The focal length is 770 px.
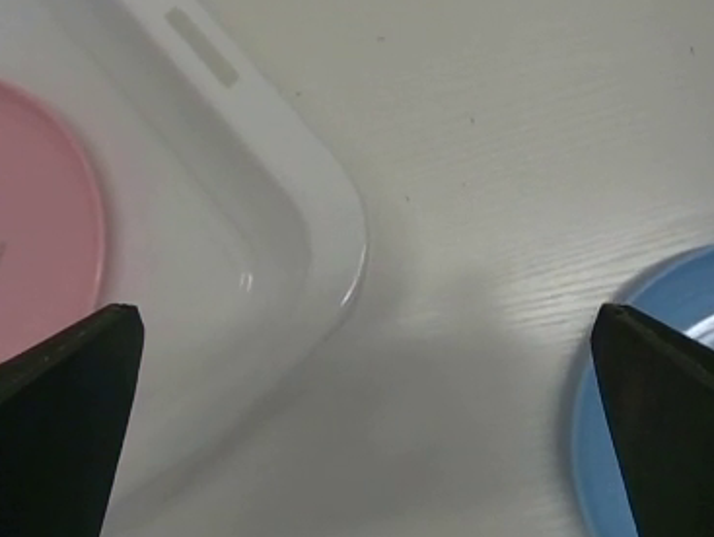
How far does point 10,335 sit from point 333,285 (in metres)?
0.240

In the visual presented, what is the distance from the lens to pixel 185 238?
1.364 ft

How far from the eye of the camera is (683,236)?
1.243 ft

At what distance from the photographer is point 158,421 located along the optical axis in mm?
410

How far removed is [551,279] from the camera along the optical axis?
38.7 centimetres

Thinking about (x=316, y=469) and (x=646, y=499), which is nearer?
(x=646, y=499)

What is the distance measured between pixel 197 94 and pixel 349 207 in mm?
70

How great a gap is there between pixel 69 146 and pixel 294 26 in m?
0.141

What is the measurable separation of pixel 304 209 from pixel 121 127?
8.23 inches

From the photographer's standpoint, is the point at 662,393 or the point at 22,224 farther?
the point at 22,224

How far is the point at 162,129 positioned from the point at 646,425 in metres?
0.353

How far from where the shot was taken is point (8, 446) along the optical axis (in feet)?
0.322

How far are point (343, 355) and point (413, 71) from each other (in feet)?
0.510

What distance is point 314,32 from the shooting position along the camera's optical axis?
41.6cm

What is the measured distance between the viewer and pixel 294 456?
0.399 meters

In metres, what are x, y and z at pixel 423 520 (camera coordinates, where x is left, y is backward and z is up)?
(-0.033, -0.387, -0.124)

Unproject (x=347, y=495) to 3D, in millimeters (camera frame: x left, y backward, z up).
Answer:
(5, -394, -113)

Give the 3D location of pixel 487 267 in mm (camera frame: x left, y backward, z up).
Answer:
(-67, -392, 1)

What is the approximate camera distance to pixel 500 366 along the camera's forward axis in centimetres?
38.7

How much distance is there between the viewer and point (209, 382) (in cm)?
40.8

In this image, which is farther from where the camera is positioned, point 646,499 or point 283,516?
point 283,516

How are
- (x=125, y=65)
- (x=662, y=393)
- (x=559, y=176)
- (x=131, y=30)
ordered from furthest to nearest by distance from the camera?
1. (x=125, y=65)
2. (x=559, y=176)
3. (x=131, y=30)
4. (x=662, y=393)

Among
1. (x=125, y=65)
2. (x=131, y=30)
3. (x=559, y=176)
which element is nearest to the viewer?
(x=131, y=30)
